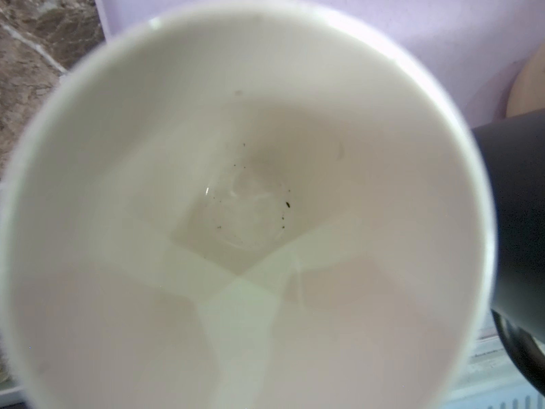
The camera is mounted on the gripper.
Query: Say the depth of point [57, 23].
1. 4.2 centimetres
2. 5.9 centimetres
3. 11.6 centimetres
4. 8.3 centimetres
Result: 3. 11.6 centimetres
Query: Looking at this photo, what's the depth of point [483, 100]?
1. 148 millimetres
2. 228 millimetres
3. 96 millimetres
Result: 1. 148 millimetres
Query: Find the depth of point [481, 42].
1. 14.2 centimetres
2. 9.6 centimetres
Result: 1. 14.2 centimetres
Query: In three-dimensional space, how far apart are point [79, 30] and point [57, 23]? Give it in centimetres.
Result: 1.1 centimetres
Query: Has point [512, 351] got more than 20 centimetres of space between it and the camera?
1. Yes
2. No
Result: 2. No
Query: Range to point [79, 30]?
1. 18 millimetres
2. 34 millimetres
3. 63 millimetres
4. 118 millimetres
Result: 4. 118 millimetres
